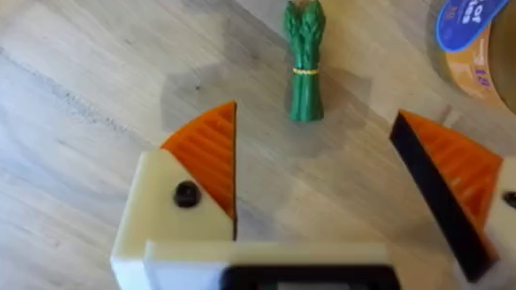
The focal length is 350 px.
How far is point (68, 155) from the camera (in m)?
0.30
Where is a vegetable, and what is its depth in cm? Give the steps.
Position in the image: (303, 60)
Opposite edges: (304, 2), (304, 122)
Span in the image = 122 − 2 = 120 px
Real span ≈ 10.2 cm
Distance = focal length × real span ÷ span in the image = 350 × 10.2 ÷ 120 = 29.7 cm
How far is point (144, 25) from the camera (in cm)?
28.9
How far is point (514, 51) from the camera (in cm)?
22.1
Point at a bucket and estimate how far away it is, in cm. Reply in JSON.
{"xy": [489, 29], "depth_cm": 23.8}
